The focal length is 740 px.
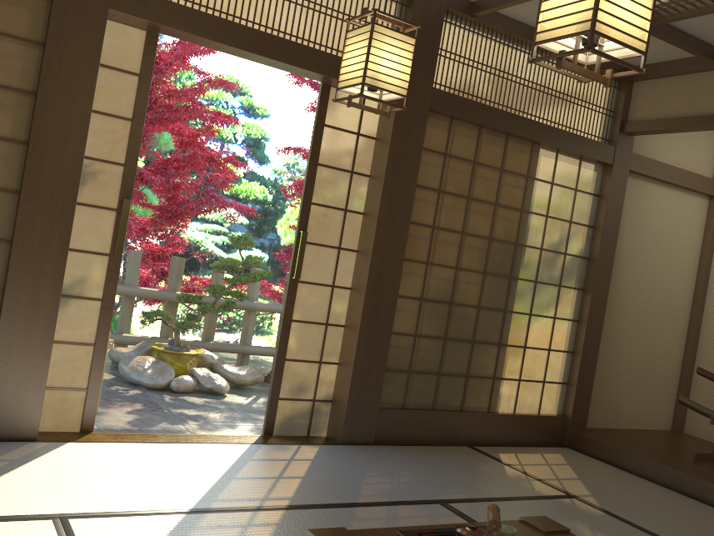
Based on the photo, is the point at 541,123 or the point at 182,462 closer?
the point at 182,462

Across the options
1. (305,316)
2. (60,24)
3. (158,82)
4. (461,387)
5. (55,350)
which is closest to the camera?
(60,24)

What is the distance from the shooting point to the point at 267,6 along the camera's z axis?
427cm

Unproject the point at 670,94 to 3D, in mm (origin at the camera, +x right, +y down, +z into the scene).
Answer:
(2325, -1286, 5432)

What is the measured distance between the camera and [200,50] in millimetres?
6118

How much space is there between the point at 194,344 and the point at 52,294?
3.24 metres

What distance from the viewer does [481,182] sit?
5.19 meters

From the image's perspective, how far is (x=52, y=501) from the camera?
304 centimetres

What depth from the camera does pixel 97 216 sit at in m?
4.02

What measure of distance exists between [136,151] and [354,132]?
4.58 feet

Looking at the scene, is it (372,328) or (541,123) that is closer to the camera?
(372,328)

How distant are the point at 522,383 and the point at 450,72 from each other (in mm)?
2357

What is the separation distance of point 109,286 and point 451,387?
2.44 m

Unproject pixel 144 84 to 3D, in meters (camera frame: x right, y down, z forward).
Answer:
(-1.17, -1.01, 4.07)

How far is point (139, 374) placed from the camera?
19.3 feet

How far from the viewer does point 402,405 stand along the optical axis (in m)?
5.03

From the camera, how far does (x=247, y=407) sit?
5776 mm

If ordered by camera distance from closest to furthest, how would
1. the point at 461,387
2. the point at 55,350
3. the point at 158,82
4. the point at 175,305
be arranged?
the point at 55,350 → the point at 461,387 → the point at 158,82 → the point at 175,305

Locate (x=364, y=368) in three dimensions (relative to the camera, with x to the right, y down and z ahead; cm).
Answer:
(5, 64, 474)

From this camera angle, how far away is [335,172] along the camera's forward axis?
473 centimetres

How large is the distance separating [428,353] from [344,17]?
2279 mm

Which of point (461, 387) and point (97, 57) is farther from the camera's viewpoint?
point (461, 387)

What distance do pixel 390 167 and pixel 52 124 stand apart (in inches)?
78.6
